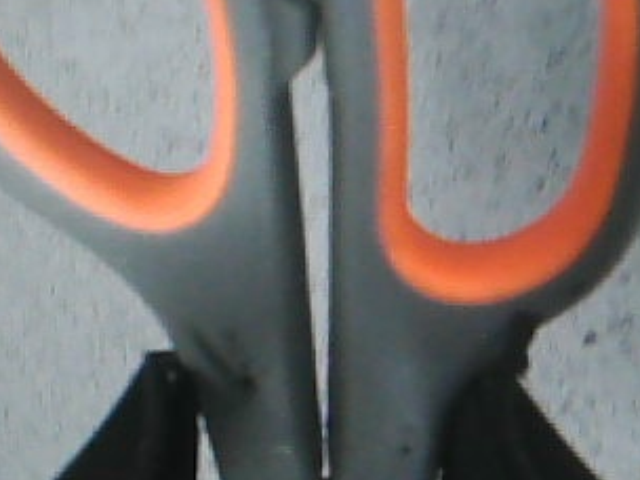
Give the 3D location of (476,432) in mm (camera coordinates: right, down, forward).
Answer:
(15, 18, 99)

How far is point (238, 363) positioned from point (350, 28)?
3.5cm

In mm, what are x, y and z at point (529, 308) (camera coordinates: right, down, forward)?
(21, 7, 105)

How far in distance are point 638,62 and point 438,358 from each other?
37mm

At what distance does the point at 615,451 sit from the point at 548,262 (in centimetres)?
20.3

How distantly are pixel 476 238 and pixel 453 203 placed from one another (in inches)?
0.49

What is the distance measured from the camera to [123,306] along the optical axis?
0.402 meters

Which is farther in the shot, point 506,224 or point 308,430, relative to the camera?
point 506,224

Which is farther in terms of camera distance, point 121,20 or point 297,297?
point 121,20

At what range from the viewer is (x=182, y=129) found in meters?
0.366

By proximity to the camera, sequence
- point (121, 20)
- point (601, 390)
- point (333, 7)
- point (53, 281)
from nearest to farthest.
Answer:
point (333, 7) < point (601, 390) < point (121, 20) < point (53, 281)

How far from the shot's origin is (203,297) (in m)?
0.104

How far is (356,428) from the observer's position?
0.359 ft

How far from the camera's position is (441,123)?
0.304m

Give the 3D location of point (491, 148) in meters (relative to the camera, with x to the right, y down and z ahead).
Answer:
(0.049, -0.026, 0.295)

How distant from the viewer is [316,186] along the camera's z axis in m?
0.330

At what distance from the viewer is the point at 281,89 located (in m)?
0.097

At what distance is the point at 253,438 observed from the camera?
11.1cm

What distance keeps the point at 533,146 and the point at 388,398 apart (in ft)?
0.633

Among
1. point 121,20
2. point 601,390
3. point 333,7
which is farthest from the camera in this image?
point 121,20

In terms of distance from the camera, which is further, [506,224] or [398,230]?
[506,224]

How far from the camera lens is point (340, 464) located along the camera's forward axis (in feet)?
0.368
